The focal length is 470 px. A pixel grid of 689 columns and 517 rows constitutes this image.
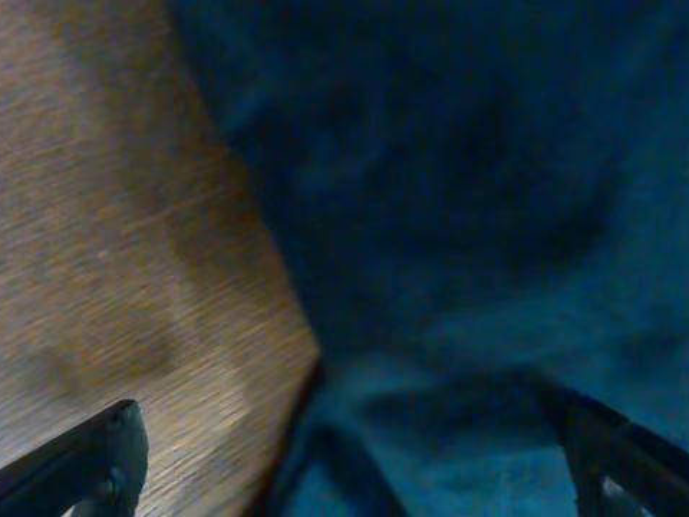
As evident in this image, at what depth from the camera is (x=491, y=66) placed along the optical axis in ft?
0.395

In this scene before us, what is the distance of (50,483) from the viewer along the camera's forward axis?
2.69 inches

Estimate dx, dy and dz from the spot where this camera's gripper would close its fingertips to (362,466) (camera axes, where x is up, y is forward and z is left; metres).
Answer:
(-0.022, 0.030, -0.003)

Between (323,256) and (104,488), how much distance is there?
69mm

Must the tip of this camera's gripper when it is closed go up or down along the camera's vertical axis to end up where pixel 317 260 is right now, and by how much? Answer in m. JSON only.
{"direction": "up", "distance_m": 0.033}

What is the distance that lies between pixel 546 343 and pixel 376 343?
0.045m

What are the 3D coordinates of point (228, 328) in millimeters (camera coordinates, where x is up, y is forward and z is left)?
(-18, 121, 30)

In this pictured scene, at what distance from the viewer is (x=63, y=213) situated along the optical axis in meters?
0.107

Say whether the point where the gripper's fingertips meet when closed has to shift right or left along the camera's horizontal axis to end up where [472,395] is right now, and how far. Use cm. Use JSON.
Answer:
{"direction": "right", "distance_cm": 3.1}

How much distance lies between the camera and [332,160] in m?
0.121

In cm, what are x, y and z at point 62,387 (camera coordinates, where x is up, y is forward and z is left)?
(-3.0, 10.8, 6.5)

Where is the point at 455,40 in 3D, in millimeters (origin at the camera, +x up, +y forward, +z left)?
(56, 119, -29)

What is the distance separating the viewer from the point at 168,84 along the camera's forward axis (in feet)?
0.374

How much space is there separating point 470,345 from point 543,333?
20 mm

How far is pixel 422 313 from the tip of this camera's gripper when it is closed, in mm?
37

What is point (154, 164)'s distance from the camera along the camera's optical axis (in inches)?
4.47

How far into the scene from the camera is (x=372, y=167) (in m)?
0.121

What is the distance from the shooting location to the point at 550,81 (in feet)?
0.397

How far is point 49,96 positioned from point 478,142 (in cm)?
10.3

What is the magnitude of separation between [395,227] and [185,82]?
0.063 metres

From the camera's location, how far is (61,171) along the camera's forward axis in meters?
0.107

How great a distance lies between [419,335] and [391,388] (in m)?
0.016
